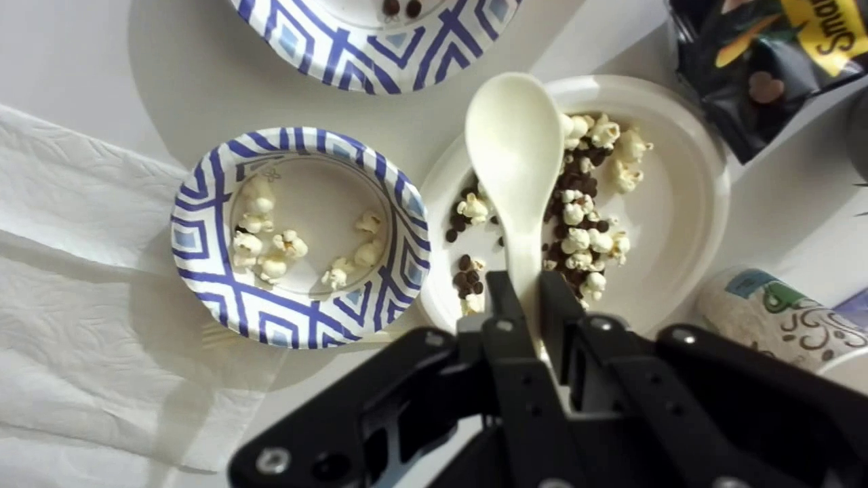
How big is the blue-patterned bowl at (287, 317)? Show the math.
Real size ≈ 14.6 cm
Edges: (171, 237), (427, 237)
Size in the image = 427 - 171 = 256 px
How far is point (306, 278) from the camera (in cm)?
34.5
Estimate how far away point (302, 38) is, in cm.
24.1
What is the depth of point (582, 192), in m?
0.33
